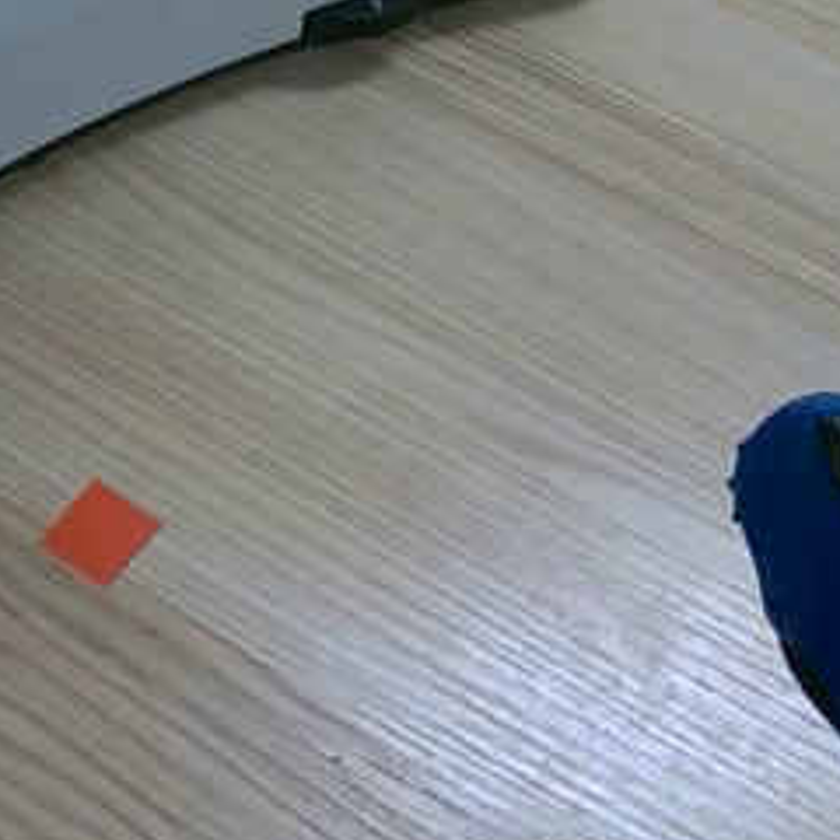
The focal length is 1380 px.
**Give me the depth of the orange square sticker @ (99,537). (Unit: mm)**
Around 301 mm.

